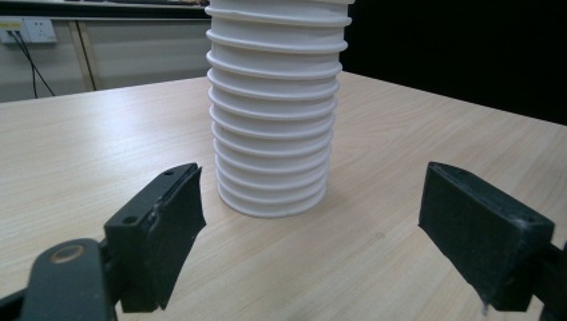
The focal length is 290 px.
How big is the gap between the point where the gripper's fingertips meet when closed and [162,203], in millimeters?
56

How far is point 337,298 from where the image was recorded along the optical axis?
0.484ft

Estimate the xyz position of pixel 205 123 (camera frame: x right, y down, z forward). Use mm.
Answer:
(-91, -43, 343)

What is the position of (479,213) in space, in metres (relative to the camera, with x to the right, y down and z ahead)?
(0.050, 0.013, 0.072)

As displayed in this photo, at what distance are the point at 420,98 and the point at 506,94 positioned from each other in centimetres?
23.4

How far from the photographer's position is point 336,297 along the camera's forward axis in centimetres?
14.8

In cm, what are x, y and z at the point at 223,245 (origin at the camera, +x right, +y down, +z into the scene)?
(-3.5, 5.2, 17.7)

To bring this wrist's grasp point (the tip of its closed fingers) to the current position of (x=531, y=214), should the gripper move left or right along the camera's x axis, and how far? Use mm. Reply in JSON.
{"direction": "right", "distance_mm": 45}

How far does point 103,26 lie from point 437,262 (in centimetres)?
158.5

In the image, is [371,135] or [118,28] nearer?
[371,135]

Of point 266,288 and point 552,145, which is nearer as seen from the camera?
point 266,288

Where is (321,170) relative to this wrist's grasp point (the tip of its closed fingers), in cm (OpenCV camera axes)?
(1.7, 0.1, 9.3)

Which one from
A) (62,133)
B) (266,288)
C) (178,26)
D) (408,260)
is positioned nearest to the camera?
(266,288)

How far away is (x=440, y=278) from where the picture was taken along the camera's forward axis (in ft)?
0.528

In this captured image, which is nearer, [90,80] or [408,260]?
[408,260]

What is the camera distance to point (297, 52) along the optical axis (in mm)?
149

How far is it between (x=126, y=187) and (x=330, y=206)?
6.20 inches

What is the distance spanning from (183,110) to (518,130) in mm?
442

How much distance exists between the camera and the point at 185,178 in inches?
3.58

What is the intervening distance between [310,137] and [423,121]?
10.79 inches

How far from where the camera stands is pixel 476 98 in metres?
0.612

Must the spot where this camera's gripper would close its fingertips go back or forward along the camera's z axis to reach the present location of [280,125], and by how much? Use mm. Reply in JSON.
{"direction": "forward", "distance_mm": 57}

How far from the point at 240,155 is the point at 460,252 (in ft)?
0.441

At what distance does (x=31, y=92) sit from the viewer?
1224 mm

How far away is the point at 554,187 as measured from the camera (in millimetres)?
254

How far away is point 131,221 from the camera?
68mm

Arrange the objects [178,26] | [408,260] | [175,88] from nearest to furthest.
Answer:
1. [408,260]
2. [175,88]
3. [178,26]
